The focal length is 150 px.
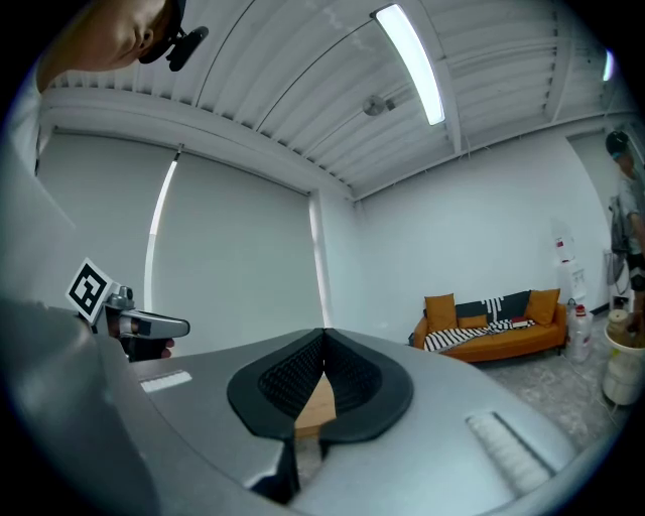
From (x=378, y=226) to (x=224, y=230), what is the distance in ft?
7.567

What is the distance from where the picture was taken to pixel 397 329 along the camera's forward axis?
2134mm

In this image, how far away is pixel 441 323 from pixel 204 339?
257.1 centimetres

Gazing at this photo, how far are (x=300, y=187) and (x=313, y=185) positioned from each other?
0.201 meters

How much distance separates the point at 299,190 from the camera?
84.25 inches

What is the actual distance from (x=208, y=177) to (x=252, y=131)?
2.412ft

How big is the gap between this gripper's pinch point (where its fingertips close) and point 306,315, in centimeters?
174.2

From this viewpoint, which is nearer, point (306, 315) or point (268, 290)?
point (268, 290)

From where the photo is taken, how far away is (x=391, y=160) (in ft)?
6.821

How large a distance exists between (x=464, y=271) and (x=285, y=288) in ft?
7.579

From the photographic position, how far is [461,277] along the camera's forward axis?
1641 mm

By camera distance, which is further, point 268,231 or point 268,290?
point 268,231

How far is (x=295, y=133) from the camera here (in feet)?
5.015

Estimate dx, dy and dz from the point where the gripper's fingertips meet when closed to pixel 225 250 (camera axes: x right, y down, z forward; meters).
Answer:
(-0.912, -0.101, 1.159)

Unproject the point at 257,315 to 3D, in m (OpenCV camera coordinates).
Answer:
(-0.639, 0.577, 1.329)

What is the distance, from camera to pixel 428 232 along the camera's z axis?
6.545 ft

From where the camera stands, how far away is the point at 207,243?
1.158 meters

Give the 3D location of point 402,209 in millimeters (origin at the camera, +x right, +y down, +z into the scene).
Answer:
(1290, -769, 2293)

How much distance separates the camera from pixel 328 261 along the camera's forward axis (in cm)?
192.6

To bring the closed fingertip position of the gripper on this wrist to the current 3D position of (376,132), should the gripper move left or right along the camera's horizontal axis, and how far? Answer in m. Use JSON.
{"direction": "right", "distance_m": 0.673}

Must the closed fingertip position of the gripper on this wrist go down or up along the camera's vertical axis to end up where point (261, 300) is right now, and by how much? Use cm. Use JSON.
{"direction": "down", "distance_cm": 39.1}

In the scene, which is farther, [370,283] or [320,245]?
[370,283]

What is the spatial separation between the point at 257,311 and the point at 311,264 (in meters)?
0.897

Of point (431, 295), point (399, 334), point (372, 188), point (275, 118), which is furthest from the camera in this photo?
point (372, 188)

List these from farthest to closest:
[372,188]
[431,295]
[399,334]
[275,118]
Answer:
1. [372,188]
2. [399,334]
3. [431,295]
4. [275,118]

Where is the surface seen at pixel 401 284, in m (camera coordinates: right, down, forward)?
(1.199, 0.452, 2.195)

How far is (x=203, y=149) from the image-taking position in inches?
45.61
